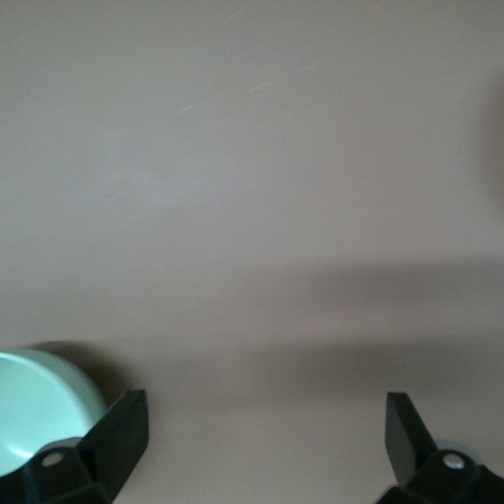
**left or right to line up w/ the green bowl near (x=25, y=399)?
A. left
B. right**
A

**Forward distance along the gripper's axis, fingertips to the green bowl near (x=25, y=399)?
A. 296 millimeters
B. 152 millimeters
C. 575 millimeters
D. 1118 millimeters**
B

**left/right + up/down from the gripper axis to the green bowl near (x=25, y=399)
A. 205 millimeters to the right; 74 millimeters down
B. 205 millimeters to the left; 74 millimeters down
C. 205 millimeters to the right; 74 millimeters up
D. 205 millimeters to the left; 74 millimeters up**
B

